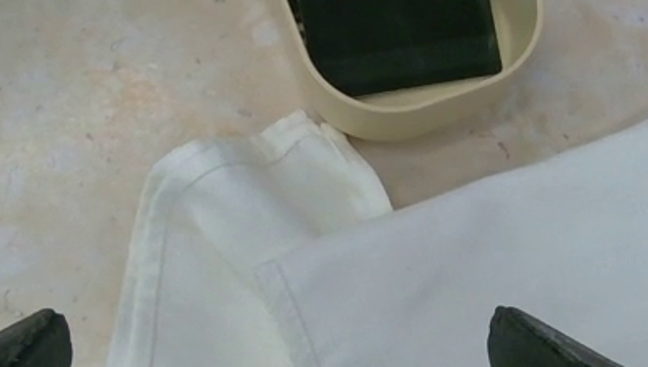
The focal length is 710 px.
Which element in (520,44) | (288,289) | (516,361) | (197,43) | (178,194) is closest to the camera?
(516,361)

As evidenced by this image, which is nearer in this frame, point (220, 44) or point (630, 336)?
point (630, 336)

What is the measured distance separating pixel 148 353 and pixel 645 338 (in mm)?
189

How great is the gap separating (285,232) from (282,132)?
0.06 metres

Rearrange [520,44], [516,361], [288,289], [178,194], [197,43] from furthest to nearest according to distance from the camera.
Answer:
[197,43] > [520,44] > [178,194] > [288,289] > [516,361]

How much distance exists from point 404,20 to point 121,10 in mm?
134

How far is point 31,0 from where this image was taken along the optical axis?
0.34 metres

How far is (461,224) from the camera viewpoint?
0.892 ft

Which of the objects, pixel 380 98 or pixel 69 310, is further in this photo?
pixel 380 98

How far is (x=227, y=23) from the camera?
337mm

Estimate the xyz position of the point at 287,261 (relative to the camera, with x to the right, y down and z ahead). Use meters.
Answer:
(-0.014, 0.029, 0.259)

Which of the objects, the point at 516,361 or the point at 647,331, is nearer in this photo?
the point at 516,361

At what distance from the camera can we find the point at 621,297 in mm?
270

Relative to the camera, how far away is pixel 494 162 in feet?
1.04

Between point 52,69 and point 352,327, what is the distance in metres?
0.19

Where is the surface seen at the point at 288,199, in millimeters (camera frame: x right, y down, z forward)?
(-15, 7, 292)

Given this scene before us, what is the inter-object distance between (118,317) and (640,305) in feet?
0.66

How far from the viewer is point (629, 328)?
0.27m

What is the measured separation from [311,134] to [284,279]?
3.11 inches

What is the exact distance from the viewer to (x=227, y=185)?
27.3cm

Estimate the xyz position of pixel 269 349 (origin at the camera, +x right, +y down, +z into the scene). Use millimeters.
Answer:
(-22, 65, 274)

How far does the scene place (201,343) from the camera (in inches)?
10.76

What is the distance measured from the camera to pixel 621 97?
32.8 centimetres
